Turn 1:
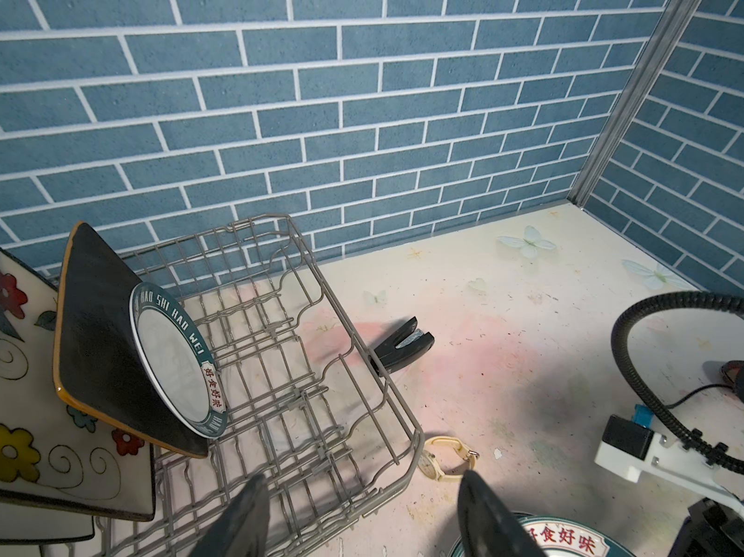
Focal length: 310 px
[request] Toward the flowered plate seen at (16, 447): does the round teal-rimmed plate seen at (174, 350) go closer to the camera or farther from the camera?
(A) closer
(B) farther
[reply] A
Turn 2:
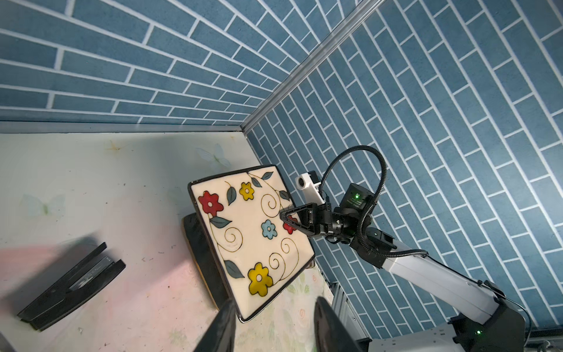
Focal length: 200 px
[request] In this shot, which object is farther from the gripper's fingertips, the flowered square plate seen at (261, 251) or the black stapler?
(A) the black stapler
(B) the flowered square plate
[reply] A
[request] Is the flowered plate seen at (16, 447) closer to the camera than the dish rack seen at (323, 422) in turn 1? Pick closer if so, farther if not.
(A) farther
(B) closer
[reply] B
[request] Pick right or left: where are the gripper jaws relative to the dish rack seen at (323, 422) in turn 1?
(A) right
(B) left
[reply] A
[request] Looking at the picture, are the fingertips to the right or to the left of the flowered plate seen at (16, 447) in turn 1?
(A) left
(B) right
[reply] B
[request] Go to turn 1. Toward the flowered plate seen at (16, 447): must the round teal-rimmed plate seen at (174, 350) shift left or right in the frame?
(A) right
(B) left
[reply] B
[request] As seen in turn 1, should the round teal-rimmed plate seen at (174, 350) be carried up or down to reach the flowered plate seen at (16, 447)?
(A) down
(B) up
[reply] A
